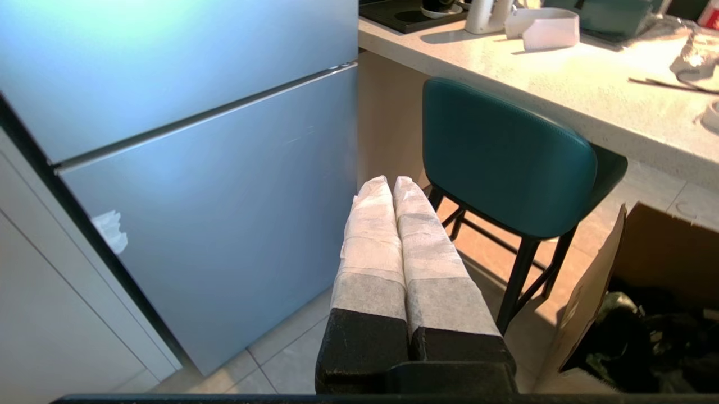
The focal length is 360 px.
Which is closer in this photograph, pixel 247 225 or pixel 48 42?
pixel 48 42

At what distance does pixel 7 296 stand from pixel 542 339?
1.413m

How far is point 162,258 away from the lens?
2.436ft

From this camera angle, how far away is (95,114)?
0.528m

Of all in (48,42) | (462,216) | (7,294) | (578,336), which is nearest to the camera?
(48,42)

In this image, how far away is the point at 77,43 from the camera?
47.1cm

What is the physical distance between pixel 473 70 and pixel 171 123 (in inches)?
22.33

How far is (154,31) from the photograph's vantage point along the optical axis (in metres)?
0.524

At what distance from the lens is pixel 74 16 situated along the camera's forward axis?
456 mm

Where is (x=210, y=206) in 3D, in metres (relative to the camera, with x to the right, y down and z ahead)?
(-0.316, 0.007, 0.758)

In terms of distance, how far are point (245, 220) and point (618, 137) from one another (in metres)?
0.745

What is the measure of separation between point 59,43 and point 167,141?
0.196 meters

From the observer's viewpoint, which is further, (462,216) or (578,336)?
(462,216)

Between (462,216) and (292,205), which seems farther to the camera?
(462,216)

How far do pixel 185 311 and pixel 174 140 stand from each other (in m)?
0.456

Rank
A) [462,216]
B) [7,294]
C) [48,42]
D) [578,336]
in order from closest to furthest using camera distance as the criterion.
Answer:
[48,42]
[7,294]
[578,336]
[462,216]

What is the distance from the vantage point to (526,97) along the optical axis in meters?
0.654

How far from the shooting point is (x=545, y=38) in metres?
0.786

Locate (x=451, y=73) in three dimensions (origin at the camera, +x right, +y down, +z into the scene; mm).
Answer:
(183, -264, 733)

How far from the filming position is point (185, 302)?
2.800 ft

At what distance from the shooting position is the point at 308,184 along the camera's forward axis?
94.4 cm

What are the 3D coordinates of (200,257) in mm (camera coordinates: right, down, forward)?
(-353, 120, 791)

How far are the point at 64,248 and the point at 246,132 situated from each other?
38.1cm
